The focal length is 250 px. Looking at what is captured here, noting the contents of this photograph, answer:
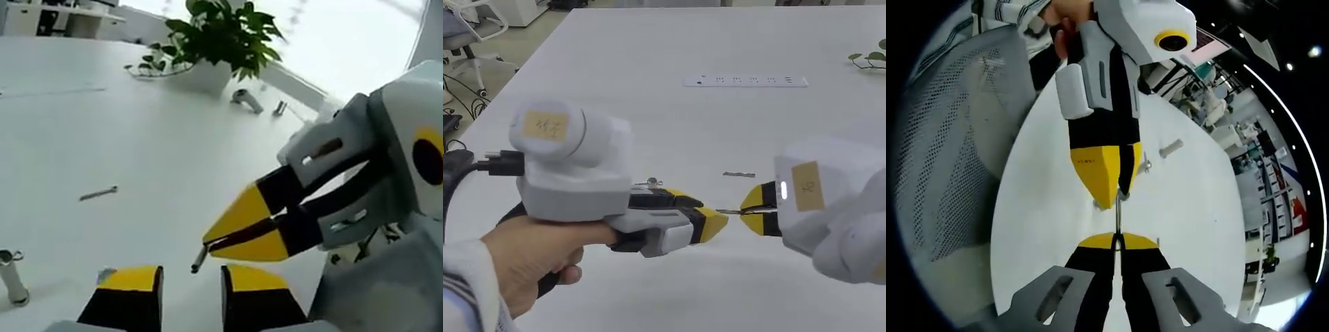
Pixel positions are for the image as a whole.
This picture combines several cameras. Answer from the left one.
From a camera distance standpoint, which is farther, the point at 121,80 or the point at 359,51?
the point at 359,51

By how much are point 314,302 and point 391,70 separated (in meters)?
2.353

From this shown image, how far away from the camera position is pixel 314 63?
2151 millimetres

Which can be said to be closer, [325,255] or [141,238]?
[141,238]

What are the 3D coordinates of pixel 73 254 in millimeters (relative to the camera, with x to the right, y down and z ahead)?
(-132, 83, 190)

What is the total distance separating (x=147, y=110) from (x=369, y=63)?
2.232 meters

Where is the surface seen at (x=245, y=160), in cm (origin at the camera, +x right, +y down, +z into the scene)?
(4.9, -1.1, 51.9)

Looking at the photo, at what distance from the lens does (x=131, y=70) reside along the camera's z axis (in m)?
0.723

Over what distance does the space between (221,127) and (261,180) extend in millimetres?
496

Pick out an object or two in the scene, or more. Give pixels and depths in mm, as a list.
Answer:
- fitted metal pin (8, 276): 105 mm

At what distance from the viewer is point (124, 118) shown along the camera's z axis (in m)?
0.447

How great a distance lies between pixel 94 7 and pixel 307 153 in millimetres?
3843

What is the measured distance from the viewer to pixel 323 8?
193.6 cm

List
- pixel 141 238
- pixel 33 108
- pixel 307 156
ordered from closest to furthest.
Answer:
pixel 307 156, pixel 141 238, pixel 33 108

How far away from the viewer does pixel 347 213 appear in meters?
0.134

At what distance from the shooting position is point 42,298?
0.465 ft

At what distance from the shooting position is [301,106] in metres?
1.670

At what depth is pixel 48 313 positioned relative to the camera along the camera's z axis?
0.135m
